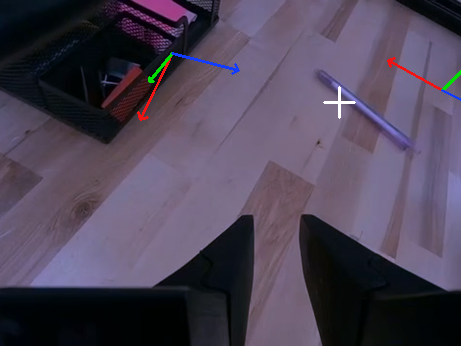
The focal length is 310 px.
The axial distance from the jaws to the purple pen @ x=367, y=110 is 257 millimetres.
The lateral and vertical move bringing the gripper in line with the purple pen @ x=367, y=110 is 120 millimetres to the right and 6 millimetres up.
